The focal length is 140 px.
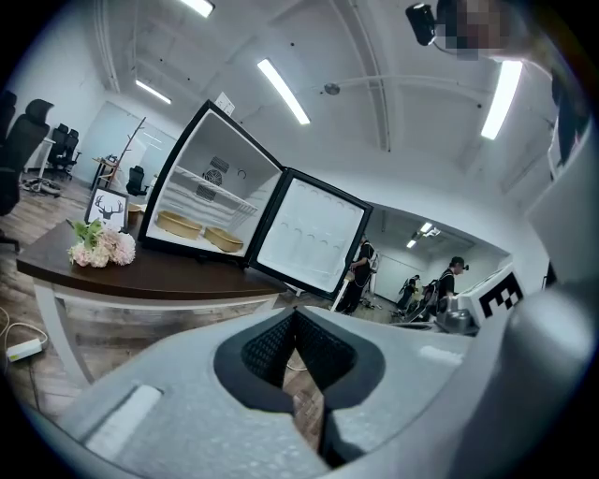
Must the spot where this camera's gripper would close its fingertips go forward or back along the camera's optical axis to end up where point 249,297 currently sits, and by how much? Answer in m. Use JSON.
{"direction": "forward", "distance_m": 0.332}

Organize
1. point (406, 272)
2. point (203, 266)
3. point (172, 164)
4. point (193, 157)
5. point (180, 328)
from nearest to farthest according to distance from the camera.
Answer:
point (172, 164) → point (203, 266) → point (193, 157) → point (180, 328) → point (406, 272)

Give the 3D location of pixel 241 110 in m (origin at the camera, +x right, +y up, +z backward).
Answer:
(-1.557, 3.538, -2.994)

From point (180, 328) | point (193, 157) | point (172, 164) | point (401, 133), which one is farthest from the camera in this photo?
point (401, 133)

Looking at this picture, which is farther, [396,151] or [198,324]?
[396,151]

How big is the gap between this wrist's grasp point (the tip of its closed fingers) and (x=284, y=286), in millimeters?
527

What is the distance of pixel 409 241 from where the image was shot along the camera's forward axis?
4.688 m

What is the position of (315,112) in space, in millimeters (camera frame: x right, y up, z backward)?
(409, 2703, -2452)

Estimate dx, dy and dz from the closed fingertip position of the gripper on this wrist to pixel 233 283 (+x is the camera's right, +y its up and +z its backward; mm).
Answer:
(-216, -96, -319)

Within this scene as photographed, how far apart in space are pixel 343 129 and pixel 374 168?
3.756 ft

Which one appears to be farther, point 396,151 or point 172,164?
point 396,151

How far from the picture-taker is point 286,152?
3.566 metres

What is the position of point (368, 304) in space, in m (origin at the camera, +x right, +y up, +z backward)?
(2.209, -2.082, -3.867)

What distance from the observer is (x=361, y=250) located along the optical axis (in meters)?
2.594

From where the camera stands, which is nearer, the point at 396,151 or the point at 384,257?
the point at 396,151

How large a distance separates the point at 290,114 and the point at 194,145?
11.199ft

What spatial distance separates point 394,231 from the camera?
16.760 ft

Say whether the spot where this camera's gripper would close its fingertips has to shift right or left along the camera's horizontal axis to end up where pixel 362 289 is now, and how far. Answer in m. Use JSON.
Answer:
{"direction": "right", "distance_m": 1.266}

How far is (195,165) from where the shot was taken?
48.4cm

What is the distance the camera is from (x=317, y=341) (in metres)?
0.076

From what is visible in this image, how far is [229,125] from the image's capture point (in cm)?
36.5

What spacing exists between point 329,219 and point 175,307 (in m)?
0.595

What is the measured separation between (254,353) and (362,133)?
362.9 centimetres

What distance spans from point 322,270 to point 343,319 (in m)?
0.506

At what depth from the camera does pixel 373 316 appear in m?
3.161

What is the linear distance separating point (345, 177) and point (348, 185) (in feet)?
0.724

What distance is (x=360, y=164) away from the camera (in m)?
2.633
